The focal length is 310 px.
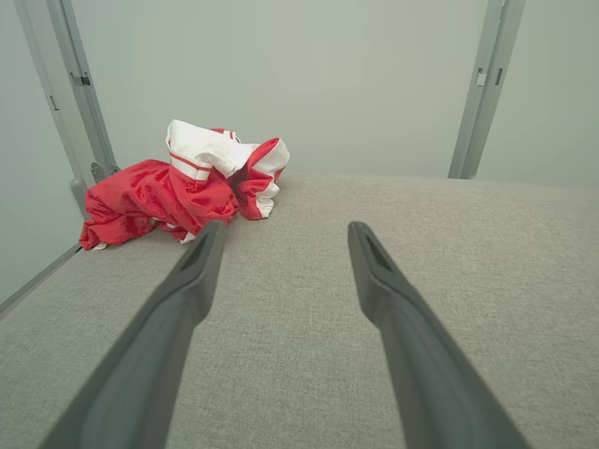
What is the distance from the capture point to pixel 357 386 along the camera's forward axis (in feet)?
0.673

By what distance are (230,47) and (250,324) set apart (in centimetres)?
64.8

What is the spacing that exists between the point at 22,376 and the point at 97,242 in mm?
166

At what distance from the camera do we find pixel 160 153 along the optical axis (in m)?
0.791

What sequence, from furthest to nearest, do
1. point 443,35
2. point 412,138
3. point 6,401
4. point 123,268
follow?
point 412,138 > point 443,35 > point 123,268 > point 6,401

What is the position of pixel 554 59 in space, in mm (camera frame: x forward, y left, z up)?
(635, -527, 341)

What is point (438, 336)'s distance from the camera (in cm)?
7.2

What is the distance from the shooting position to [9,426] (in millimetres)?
167

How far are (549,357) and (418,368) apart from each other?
0.752 ft

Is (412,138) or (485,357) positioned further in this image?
(412,138)

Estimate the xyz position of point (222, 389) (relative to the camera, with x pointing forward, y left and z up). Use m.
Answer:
(0.198, 0.050, -0.108)

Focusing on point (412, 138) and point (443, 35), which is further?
point (412, 138)

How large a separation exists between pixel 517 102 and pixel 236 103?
2.059 ft

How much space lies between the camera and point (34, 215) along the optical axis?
0.620 m

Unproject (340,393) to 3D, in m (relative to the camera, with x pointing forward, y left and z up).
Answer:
(0.201, -0.026, -0.109)

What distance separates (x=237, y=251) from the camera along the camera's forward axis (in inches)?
12.12

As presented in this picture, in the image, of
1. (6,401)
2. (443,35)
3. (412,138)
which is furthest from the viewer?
(412,138)

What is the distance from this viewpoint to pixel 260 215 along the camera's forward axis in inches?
13.96

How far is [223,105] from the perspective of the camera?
724mm

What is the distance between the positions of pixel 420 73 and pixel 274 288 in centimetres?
61.8

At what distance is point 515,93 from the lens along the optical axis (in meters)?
0.673

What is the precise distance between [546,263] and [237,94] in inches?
25.81

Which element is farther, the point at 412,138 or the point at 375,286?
the point at 412,138
